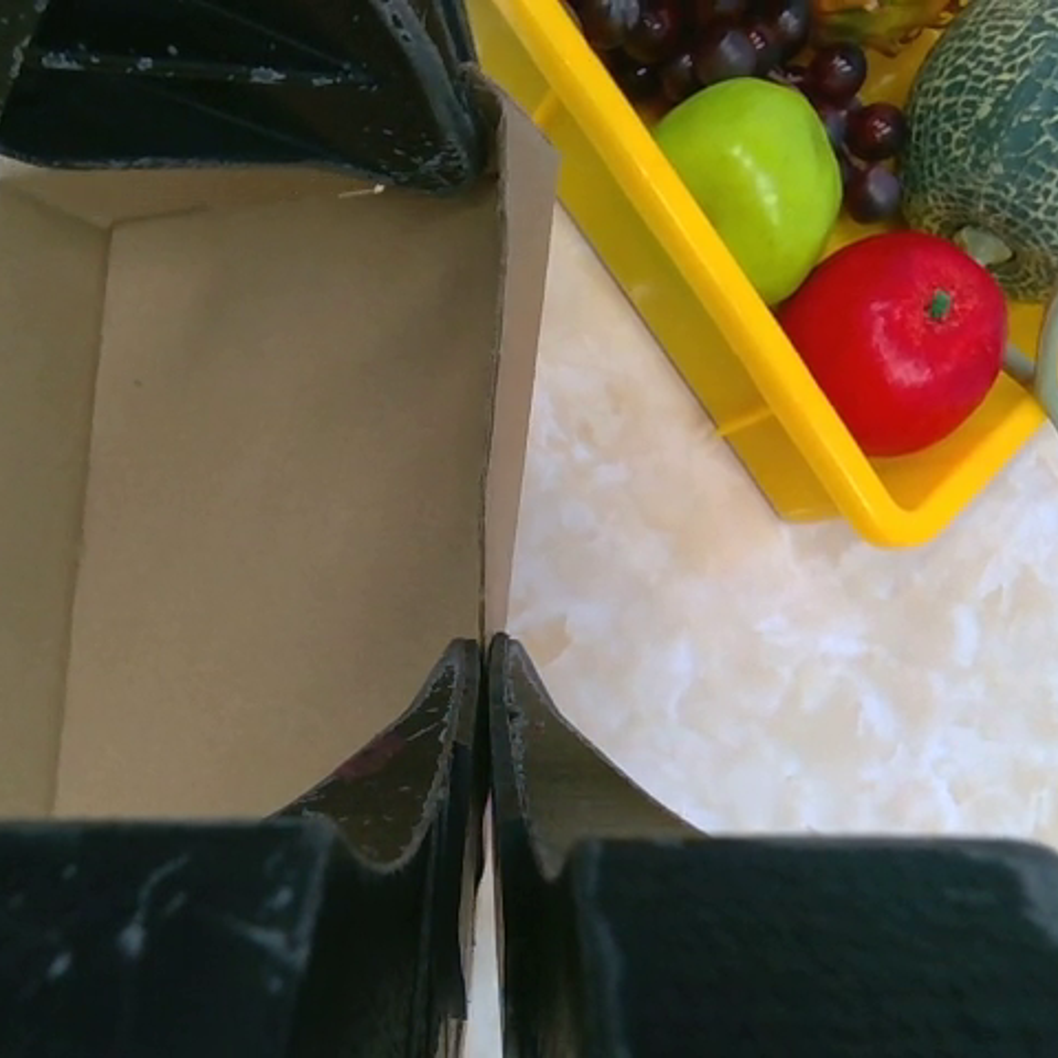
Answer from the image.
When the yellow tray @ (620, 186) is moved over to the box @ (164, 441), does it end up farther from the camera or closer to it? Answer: closer
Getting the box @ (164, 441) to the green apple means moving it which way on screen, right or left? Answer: right
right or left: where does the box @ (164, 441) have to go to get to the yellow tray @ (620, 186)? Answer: right
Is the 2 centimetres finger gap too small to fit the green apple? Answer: yes
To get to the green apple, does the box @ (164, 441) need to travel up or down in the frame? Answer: up
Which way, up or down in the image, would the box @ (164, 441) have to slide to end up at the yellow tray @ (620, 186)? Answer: up
